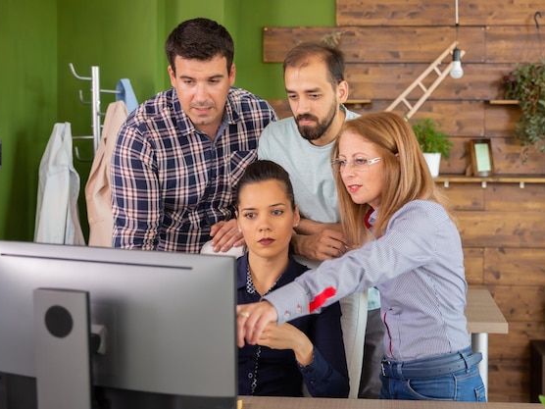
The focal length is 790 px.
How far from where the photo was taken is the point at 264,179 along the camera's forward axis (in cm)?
210

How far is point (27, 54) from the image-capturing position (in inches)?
145

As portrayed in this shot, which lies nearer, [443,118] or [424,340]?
[424,340]

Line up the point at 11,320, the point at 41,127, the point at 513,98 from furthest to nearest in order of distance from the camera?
the point at 513,98
the point at 41,127
the point at 11,320

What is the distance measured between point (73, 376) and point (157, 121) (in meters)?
1.39

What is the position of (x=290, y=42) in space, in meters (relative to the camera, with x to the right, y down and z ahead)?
(0.12, -1.04, 5.06)

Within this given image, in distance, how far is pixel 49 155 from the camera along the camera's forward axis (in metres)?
3.68

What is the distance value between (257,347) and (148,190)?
0.77 m

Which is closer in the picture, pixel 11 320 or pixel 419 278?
pixel 11 320

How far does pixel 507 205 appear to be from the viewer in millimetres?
4975

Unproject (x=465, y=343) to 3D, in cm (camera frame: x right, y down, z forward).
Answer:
(47, 34, 191)

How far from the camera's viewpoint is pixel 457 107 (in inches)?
197

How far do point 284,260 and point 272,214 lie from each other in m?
0.14

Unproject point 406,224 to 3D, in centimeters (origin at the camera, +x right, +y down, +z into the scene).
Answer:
(30, 4, 175)

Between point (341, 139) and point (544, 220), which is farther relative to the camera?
point (544, 220)

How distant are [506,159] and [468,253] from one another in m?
0.65

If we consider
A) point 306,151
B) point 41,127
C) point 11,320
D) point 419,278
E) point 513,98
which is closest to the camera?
point 11,320

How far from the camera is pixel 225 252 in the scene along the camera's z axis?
7.67 feet

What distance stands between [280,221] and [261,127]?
78 cm

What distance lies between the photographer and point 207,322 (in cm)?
128

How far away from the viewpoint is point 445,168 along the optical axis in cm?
507

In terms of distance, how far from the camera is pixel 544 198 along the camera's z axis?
4.96m

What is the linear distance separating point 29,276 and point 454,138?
404cm
